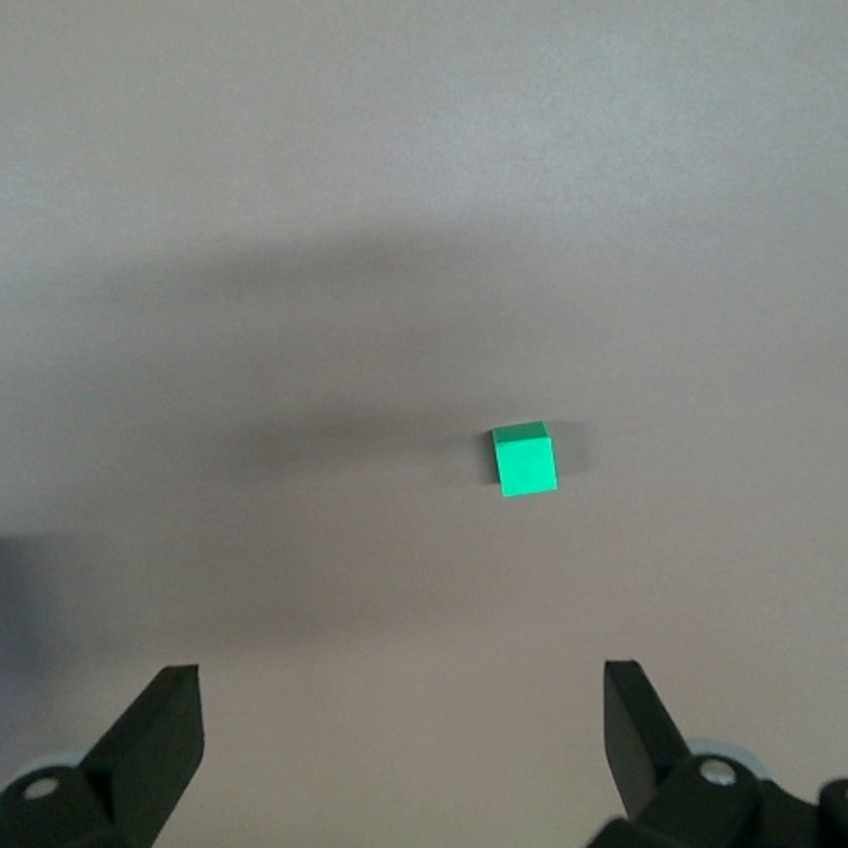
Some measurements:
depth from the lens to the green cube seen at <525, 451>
429 mm

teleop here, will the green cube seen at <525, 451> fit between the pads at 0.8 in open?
No

